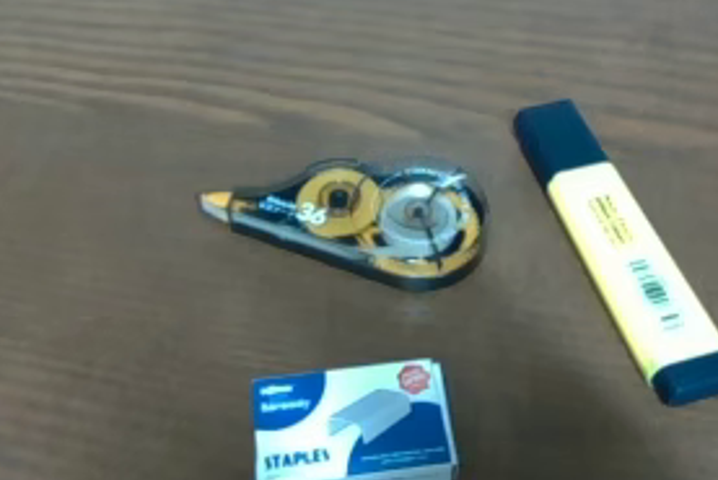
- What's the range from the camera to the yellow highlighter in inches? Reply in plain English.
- Close to 9.4 inches.
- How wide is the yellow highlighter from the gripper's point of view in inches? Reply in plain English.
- 1.0 inches or so.
